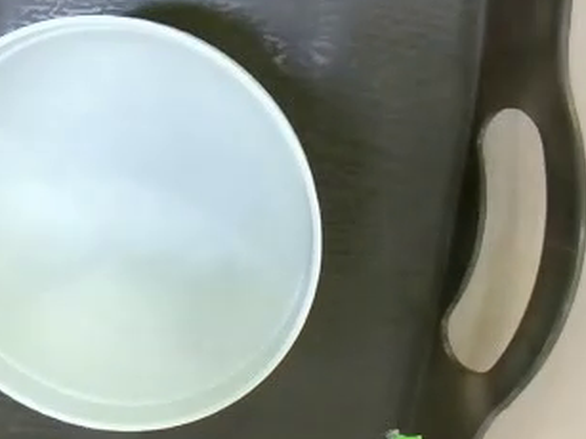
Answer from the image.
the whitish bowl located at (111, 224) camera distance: 22.1 cm
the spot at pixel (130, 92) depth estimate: 20.8 cm
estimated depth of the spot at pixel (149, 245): 22.3 cm
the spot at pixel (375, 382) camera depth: 24.4 cm
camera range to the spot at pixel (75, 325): 21.4 cm
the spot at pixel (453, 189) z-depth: 22.1 cm
